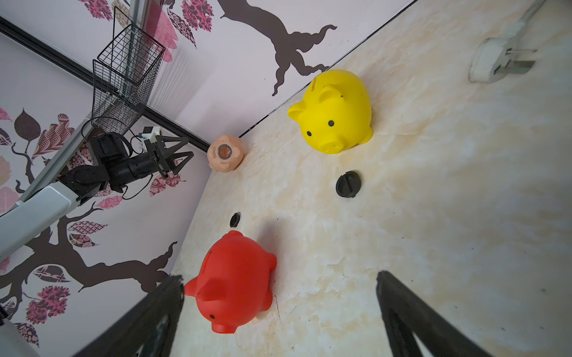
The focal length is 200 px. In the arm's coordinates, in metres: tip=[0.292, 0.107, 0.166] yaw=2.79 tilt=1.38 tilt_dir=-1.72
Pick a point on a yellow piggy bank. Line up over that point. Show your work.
Yellow piggy bank: pixel (332, 113)
Spot straight below the gripper: (416, 338)
Gap right in the image ≈ 0.031 m (measured in the arm's xy plane; from this camera angle, the point appears left of the landing spot)
Gap up in the image ≈ 0.199 m
Image right, in the arm's axes = (cos(yaw), sin(yaw)) = (cos(2.79), sin(2.79)) = (-0.939, 0.344)
Image up, in the arm's axes = (-sin(yaw), cos(yaw)) = (-0.344, -0.939)
Move = gap right * image right + gap up * image up = 0.031 * (-0.939, 0.344) + 0.199 * (-0.344, -0.939) = (-0.098, -0.176) m
New position = tip + move = (0.292, 0.107) + (-0.098, -0.176) = (0.194, -0.069) m
Length of the move = sqrt((-0.098)^2 + (-0.176)^2) = 0.201 m
Lined up to begin with (within 0.02 m)? 0.201 >= 0.02, so no
